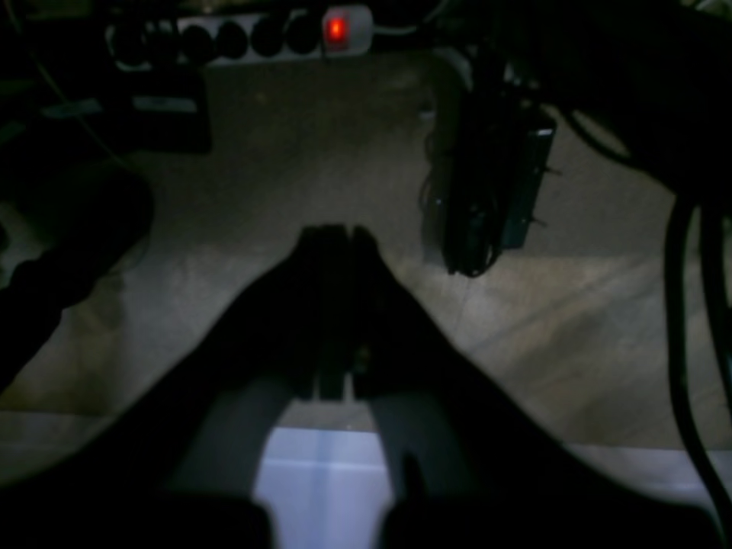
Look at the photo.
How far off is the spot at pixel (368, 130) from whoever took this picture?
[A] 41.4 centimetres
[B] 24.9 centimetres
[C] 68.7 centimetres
[C] 68.7 centimetres

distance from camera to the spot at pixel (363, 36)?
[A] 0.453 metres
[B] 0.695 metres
[A] 0.453 metres

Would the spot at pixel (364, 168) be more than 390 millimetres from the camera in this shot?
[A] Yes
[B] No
[A] Yes

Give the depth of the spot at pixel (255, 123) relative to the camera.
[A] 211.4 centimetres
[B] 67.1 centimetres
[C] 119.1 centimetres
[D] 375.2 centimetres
[B] 67.1 centimetres

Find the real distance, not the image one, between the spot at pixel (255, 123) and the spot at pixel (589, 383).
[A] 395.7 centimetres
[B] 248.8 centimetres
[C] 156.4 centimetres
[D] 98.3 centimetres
[D] 98.3 centimetres

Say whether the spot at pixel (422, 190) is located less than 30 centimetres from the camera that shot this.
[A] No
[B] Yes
[A] No

